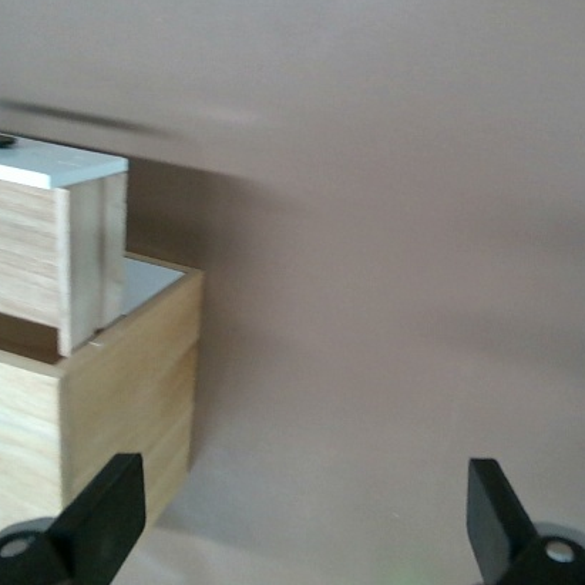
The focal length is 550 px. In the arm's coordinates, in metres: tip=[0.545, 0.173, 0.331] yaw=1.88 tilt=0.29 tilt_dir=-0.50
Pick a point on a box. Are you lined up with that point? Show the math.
Box: at (32, 453)
Where the gripper would land: (412, 220)
Offset right in the image ≈ -0.232 m
Offset up in the image ≈ -0.123 m
Image right, in the arm's axes = (cos(yaw), sin(yaw)) = (cos(1.88), sin(1.88)) = (-0.304, 0.953)
Image up, in the arm's axes = (-sin(yaw), cos(yaw)) = (-0.953, -0.304)
Move = offset right × image right + offset up × image up = -0.232 × (-0.304, 0.953) + (-0.123) × (-0.953, -0.304) = (0.188, -0.184) m
Goal = tip + move = (0.545, 0.173) + (0.188, -0.184) = (0.733, -0.011) m
Distance to move = √(0.188² + (-0.184)²) = 0.263 m
Lined up (within 0.02 m)? 0.263 ≥ 0.02, so no
